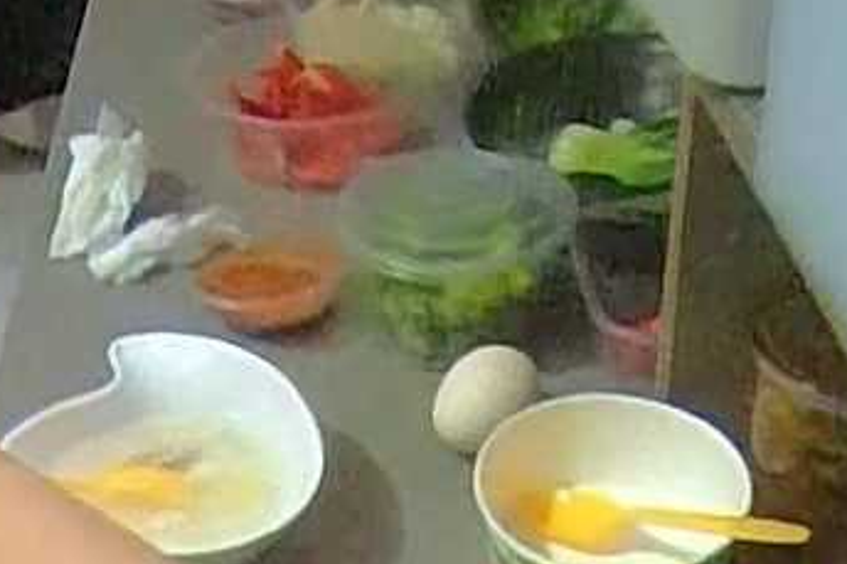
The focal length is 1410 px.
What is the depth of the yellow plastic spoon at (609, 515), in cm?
54.6
